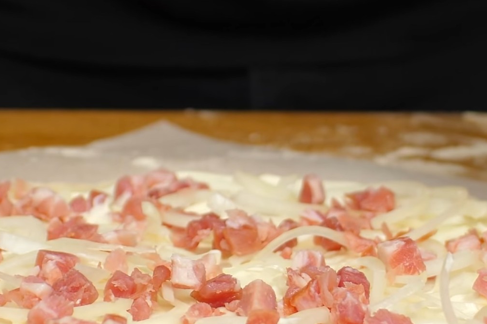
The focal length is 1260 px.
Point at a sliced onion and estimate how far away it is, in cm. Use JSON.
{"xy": [305, 233], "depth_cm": 47.3}
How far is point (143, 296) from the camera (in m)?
0.431
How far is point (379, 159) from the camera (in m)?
0.663
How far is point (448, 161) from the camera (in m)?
0.663
